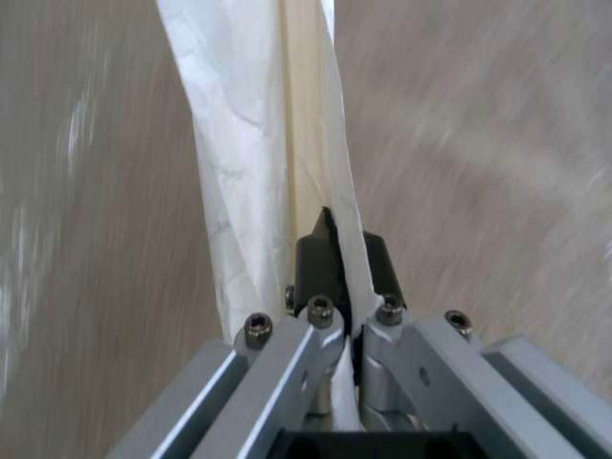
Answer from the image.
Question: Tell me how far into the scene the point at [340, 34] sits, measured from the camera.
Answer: 28.2 cm

